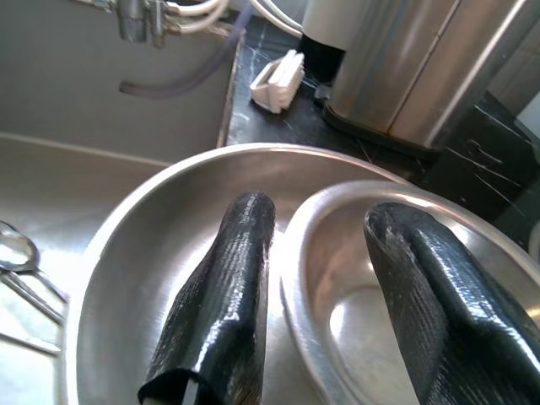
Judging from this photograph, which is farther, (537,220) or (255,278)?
(537,220)

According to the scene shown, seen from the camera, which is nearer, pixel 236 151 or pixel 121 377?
pixel 121 377

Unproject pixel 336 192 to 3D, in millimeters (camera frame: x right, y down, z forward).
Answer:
(29, -1, 154)

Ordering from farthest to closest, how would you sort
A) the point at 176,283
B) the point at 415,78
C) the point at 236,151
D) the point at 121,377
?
the point at 415,78
the point at 236,151
the point at 176,283
the point at 121,377

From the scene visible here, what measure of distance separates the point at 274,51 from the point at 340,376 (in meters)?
0.35

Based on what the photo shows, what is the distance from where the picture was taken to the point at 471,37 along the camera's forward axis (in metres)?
0.23

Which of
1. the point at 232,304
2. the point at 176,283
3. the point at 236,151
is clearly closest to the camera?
the point at 232,304

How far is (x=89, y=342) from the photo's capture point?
97 millimetres

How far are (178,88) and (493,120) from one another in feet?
1.29

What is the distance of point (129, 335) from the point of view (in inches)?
4.53

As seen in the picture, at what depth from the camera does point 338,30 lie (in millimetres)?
338

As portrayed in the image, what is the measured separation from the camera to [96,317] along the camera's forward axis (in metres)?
0.10

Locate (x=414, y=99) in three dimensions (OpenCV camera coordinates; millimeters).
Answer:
(112, -74, 266)

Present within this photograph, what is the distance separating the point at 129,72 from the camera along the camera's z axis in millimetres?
437

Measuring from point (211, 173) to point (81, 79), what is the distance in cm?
37.9

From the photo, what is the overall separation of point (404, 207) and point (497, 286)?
0.109 ft

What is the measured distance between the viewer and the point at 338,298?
15.3 centimetres

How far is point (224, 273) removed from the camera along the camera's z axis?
6.3cm

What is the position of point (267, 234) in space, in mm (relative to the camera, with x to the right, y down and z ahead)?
(-1, 9, 82)

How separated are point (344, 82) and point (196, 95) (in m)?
0.25

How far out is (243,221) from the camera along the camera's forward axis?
0.265ft

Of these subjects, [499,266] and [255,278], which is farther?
[499,266]

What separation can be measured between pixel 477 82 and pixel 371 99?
0.248 ft
